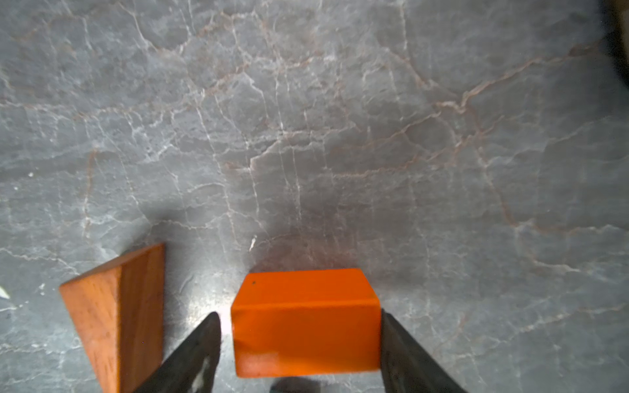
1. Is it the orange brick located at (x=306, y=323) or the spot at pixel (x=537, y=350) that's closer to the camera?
orange brick located at (x=306, y=323)
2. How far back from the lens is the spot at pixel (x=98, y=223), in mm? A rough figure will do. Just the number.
111
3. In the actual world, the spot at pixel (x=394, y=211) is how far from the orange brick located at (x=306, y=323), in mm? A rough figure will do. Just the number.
65
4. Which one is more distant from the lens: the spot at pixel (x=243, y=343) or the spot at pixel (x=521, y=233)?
spot at pixel (x=521, y=233)
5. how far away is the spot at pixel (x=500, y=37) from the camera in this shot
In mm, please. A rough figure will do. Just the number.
103
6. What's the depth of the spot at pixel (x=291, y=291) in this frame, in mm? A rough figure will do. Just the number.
93
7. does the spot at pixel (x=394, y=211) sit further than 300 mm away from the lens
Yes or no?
no
